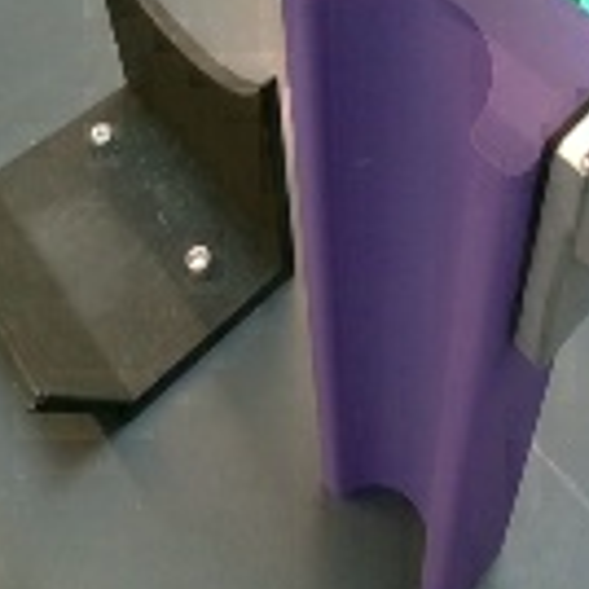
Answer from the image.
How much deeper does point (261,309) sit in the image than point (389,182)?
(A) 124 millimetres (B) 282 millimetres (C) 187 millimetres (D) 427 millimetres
A
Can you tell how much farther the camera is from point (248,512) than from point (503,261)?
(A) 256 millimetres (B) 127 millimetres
B
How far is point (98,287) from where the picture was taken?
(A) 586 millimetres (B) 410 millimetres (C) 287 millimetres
C
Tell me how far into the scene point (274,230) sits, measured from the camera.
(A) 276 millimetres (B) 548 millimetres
A
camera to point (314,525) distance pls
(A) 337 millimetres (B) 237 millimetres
B
